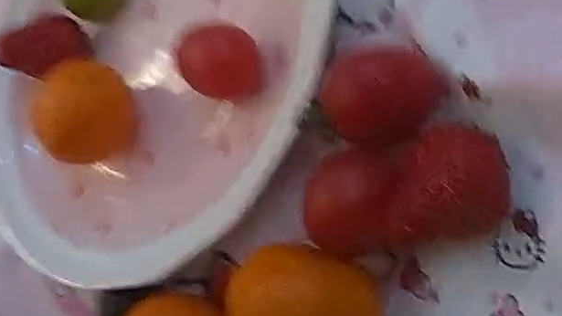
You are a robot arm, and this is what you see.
**Question:** Suppose the strawberry at pixel (451,192) is centered in the frame; which way should the camera turn to center the cherry tomato at pixel (218,59) instead, left or right?
**Answer:** left

**Question:** Swiping on a touchscreen showing this image from the strawberry at pixel (451,192) straight over to the cherry tomato at pixel (218,59), would the swipe go right or left?
**Answer:** left

